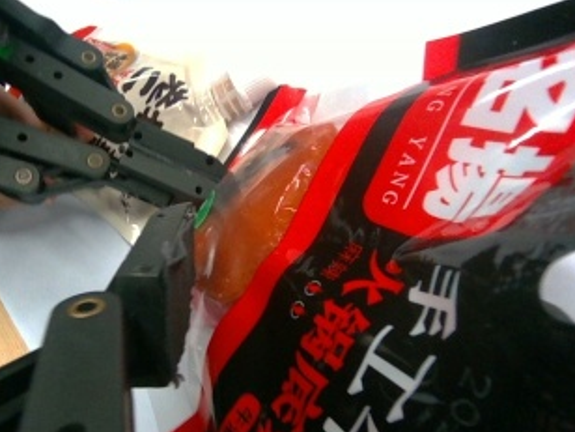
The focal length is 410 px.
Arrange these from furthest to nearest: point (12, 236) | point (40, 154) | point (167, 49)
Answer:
point (167, 49) → point (12, 236) → point (40, 154)

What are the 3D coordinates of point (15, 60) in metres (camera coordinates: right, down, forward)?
(-0.092, -0.052, 0.127)

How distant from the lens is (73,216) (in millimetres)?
191

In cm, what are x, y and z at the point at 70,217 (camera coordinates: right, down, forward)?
(-10.8, 0.1, 19.1)

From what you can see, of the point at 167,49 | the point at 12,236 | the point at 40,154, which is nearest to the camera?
the point at 40,154

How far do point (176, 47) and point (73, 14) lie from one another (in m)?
0.11

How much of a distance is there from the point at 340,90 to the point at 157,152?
81 mm

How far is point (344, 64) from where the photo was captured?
18.1 cm

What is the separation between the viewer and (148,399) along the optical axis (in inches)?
5.40

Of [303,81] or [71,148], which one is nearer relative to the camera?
[71,148]

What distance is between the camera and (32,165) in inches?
5.00

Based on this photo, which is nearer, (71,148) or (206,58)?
(71,148)

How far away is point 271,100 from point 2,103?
105 mm

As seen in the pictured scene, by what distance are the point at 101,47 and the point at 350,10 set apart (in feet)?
0.46

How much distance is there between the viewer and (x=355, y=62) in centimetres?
18.0

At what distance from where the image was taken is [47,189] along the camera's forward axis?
12.9cm

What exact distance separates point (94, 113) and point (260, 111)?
0.214 feet

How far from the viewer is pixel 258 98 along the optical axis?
17.8 cm

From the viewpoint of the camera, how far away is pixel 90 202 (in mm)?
189

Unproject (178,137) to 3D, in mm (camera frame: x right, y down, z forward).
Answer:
(-40, -28, 143)

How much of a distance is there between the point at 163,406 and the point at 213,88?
0.13 m

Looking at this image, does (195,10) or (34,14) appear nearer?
(34,14)

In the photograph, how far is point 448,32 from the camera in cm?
17.1
